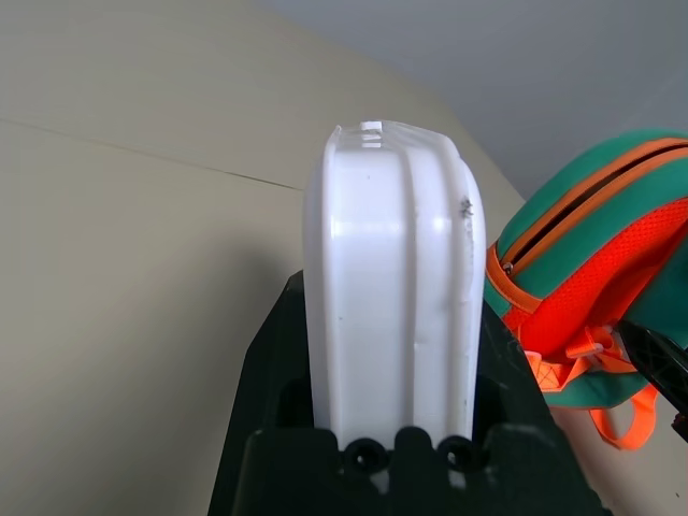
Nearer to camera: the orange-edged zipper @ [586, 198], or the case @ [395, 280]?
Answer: case
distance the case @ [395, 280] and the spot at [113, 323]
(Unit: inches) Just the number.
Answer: 9.2
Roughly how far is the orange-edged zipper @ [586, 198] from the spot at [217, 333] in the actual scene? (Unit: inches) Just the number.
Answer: 11.1
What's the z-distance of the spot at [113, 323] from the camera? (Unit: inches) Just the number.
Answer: 9.8
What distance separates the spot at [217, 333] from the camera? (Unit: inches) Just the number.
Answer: 11.3
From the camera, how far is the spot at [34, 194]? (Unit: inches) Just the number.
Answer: 10.9
